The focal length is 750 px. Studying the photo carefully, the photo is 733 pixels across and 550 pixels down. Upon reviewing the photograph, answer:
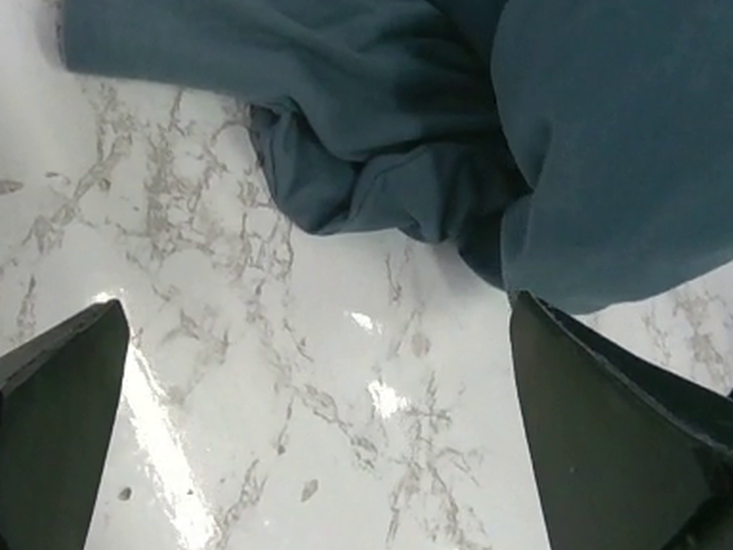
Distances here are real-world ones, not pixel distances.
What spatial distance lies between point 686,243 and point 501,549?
0.700 feet

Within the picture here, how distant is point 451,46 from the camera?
37.0cm

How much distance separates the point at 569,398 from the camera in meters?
0.117

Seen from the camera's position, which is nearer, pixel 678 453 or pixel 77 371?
pixel 678 453

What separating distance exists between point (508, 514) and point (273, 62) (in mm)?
272

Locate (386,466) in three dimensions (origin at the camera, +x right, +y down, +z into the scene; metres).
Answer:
(0.009, 0.092, 0.370)

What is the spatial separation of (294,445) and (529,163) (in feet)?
0.529

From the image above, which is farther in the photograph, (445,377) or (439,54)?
(445,377)

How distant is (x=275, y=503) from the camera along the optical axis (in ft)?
1.085

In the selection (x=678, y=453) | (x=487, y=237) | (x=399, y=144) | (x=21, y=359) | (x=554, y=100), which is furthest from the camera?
(x=487, y=237)

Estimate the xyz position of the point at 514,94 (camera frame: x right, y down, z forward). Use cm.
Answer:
(6.2, -7.6, 31.3)

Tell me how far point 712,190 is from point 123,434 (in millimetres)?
234

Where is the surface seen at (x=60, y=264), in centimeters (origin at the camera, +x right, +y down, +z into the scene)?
(-11.6, -0.4, 27.6)

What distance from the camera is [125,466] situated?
0.948 feet

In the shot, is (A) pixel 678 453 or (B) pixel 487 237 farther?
(B) pixel 487 237

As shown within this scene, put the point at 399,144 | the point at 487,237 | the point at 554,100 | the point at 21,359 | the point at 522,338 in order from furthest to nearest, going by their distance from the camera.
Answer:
the point at 487,237, the point at 399,144, the point at 554,100, the point at 522,338, the point at 21,359

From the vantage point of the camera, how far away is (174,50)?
292 millimetres

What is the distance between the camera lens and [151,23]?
0.287m

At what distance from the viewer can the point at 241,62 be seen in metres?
0.307

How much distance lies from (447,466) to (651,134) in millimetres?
202

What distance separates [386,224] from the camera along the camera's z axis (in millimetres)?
360

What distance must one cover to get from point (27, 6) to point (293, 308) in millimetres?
166

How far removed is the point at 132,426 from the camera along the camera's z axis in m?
0.292
